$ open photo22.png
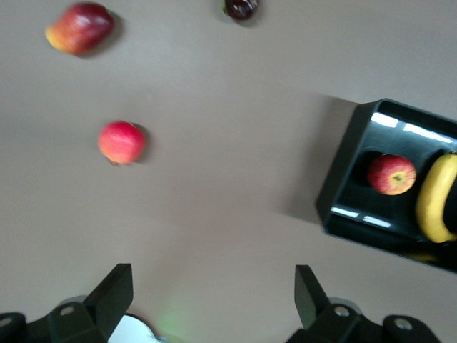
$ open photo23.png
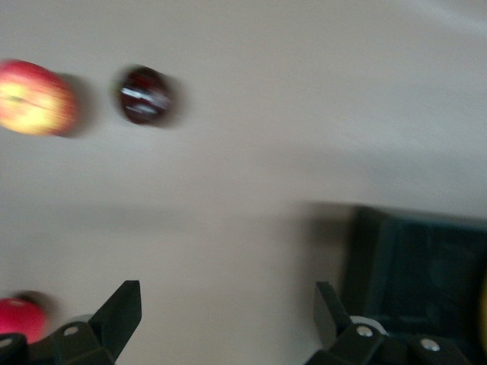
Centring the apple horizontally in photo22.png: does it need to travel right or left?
left
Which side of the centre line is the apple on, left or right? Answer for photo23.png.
left
